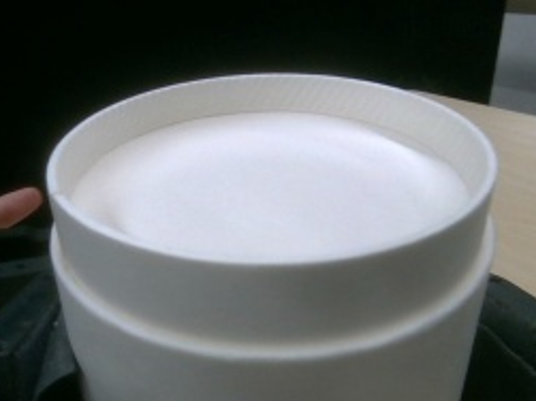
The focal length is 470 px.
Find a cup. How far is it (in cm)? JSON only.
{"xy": [199, 274], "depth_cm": 4.9}
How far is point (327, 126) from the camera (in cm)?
8.7
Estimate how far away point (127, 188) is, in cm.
7.5
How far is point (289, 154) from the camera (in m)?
0.08
